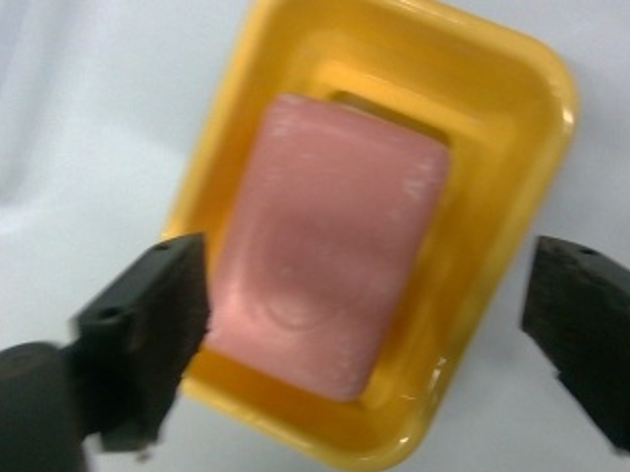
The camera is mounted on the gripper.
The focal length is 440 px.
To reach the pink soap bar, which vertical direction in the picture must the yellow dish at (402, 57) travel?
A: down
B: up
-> A
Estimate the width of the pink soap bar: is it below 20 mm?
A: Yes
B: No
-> B
